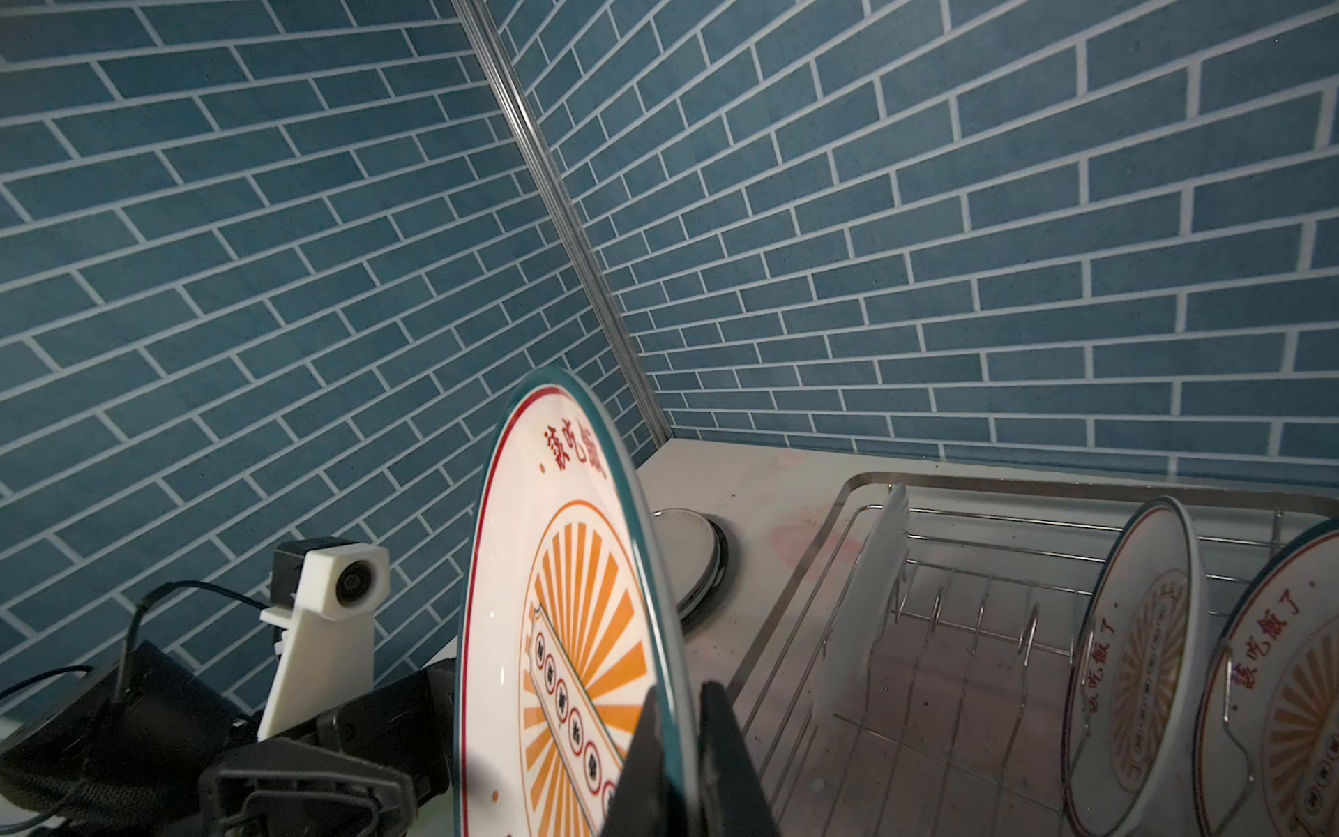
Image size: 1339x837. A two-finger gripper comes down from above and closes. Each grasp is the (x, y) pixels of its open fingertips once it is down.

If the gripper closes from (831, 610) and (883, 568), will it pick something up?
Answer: No

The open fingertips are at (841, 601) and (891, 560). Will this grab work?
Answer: No

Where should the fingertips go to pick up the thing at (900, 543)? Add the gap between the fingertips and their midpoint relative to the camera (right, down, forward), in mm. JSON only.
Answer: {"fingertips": [[846, 555], [893, 609]], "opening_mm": 58, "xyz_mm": [134, 95, 339]}

